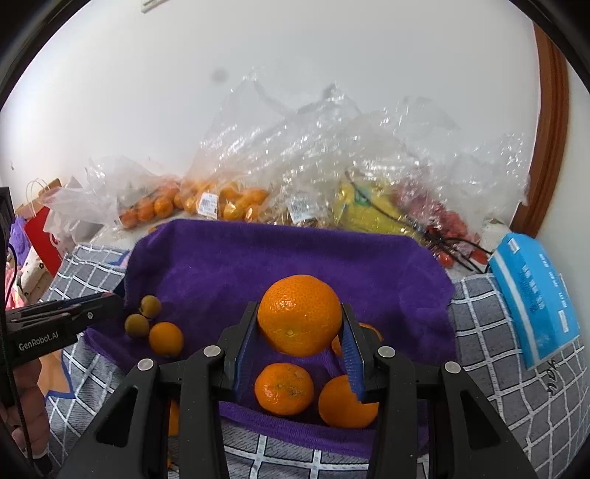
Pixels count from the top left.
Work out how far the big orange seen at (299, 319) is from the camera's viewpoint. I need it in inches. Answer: About 3.7 inches
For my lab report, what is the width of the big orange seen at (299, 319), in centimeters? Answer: About 3.8 centimeters
